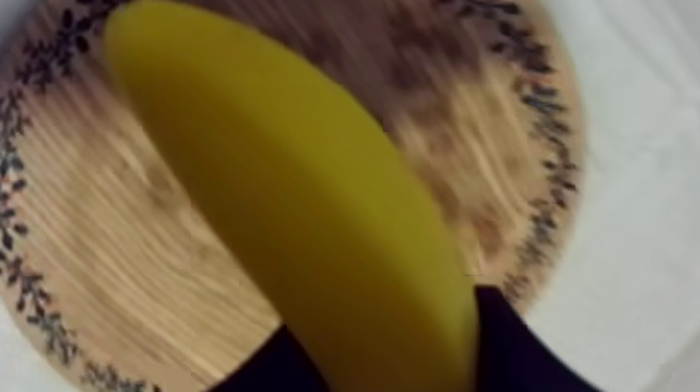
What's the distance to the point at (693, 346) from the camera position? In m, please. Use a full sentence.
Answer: The z-distance from the camera to the point at (693, 346) is 0.424 m.
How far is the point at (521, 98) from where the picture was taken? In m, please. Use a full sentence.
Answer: The distance between the lens and the point at (521, 98) is 0.266 m.
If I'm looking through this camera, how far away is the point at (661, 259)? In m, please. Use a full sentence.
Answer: Measured from the camera, the point at (661, 259) is 0.359 m away.
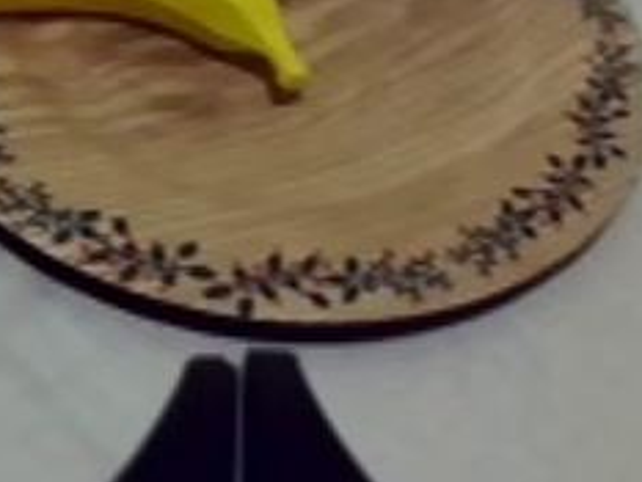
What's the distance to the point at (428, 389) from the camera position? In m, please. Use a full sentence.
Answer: The z-distance from the camera to the point at (428, 389) is 0.321 m.
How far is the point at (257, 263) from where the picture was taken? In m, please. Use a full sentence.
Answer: The distance between the lens and the point at (257, 263) is 0.325 m.
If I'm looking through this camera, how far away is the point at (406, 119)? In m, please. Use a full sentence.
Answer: Measured from the camera, the point at (406, 119) is 0.384 m away.
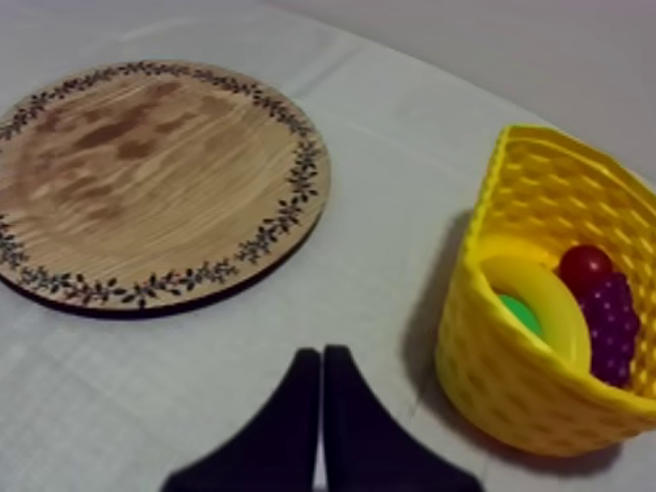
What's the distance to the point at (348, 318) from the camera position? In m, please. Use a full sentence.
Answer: The z-distance from the camera to the point at (348, 318) is 0.329 m.
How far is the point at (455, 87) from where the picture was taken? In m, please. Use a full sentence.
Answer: The distance between the lens and the point at (455, 87) is 0.580 m.
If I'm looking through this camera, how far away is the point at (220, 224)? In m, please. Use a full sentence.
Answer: Measured from the camera, the point at (220, 224) is 0.352 m away.
